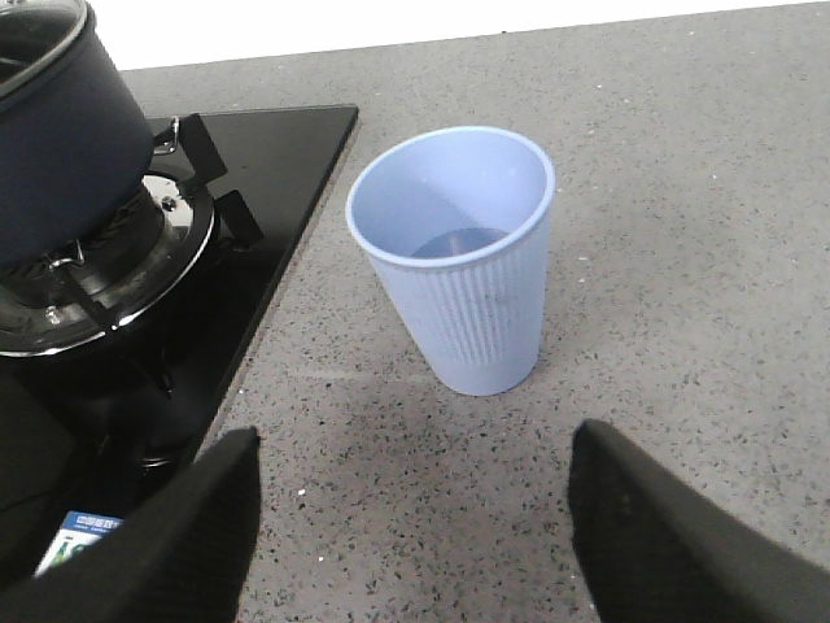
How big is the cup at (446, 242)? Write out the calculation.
Physical size ≈ 11.0 cm
Endpoints: (435, 372), (456, 128)
Apparent size = sqrt((456 - 435)^2 + (372 - 128)^2) = 245 px
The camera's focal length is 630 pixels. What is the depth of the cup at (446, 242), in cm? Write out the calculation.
Distance from the camera = focal length * physical size / apparent size = 630 * 11.0 / 245 = 28.3 cm
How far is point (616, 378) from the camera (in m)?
0.298
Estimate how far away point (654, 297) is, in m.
0.324
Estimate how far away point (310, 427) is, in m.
0.316
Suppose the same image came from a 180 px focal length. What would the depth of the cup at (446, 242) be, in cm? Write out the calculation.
Distance from the camera = focal length * physical size / apparent size = 180 * 11.0 / 245 = 8.1 cm
